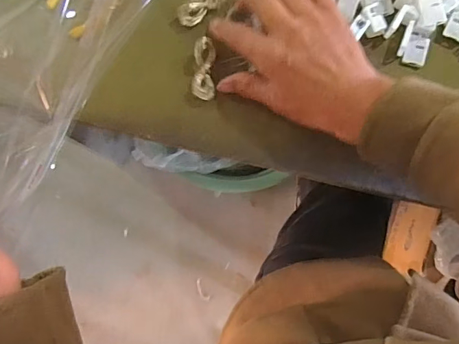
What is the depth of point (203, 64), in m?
0.370
